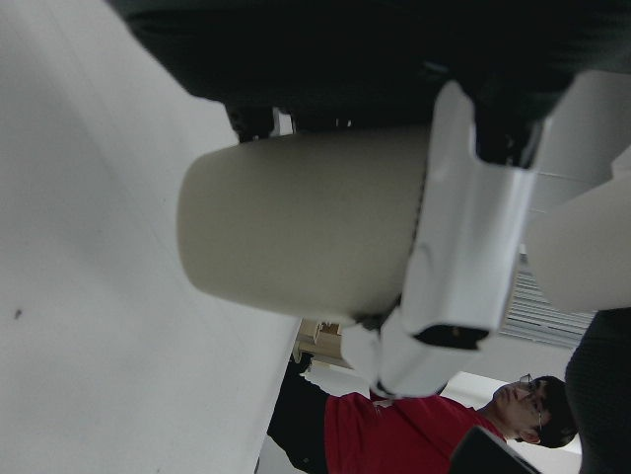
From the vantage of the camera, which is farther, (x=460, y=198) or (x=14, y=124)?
(x=14, y=124)

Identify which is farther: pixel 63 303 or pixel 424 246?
pixel 63 303

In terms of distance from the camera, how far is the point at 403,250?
0.343 ft

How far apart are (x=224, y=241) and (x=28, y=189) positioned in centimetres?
25.1

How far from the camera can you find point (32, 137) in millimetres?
303

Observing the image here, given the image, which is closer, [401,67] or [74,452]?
[401,67]

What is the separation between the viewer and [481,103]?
0.238 ft

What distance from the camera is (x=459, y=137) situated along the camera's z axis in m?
0.076

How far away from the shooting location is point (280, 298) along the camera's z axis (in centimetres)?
12.4

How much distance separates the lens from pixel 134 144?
412 mm

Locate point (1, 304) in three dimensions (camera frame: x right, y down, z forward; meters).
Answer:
(-0.213, 0.047, 0.307)

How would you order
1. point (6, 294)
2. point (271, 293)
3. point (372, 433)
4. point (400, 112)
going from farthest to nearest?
point (372, 433)
point (6, 294)
point (271, 293)
point (400, 112)

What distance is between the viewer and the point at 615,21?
0.184 ft

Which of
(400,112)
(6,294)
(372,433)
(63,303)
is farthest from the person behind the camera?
(372,433)

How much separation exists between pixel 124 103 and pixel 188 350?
34.8 centimetres

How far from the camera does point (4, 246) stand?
0.984 ft

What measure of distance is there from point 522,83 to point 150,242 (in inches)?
17.79

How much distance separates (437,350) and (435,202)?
0.029 meters

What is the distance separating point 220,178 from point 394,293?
2.35 inches

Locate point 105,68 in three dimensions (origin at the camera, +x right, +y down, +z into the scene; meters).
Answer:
(-0.166, -0.130, 0.356)

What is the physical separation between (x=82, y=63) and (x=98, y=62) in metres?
0.017

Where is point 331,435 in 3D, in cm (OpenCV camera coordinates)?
(4.3, 58.7, 133.4)

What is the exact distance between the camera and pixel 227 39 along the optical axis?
0.077 m
